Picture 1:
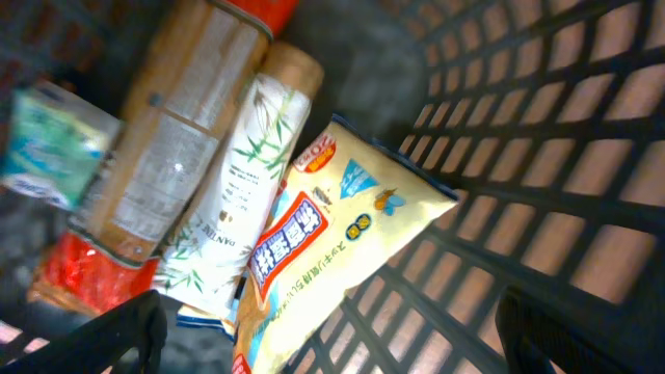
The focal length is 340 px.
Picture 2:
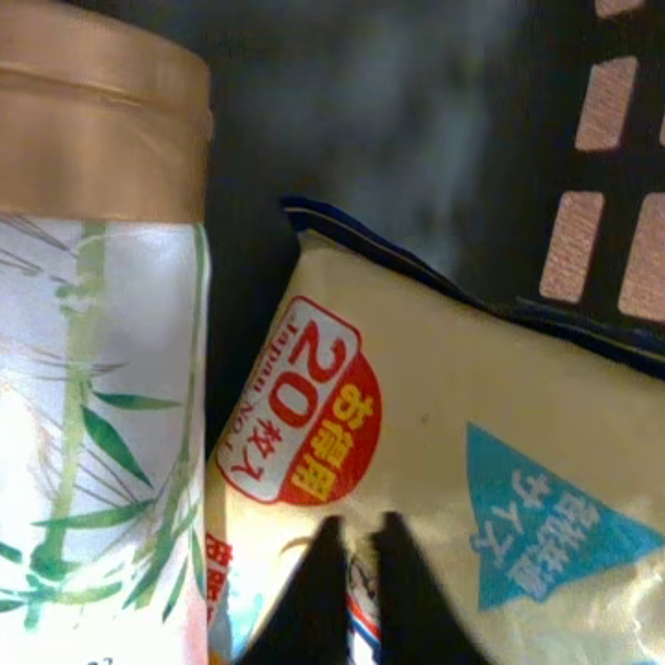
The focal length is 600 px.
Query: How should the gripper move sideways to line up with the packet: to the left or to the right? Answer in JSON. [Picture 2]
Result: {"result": "right"}
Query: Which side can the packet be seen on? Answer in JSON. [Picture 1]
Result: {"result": "left"}
